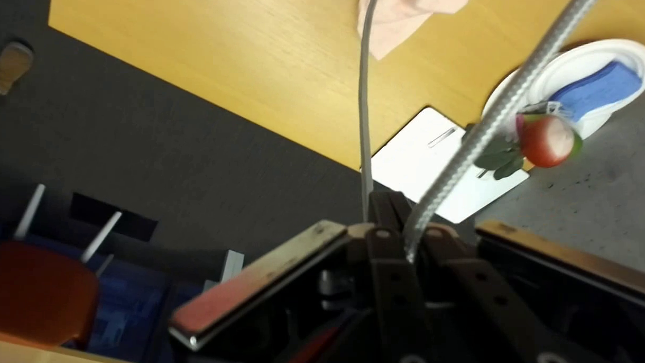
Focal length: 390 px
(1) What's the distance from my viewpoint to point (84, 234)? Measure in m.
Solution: 2.15 m
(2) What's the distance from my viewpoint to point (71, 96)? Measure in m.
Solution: 1.53 m
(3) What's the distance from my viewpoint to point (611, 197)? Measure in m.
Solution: 0.64 m
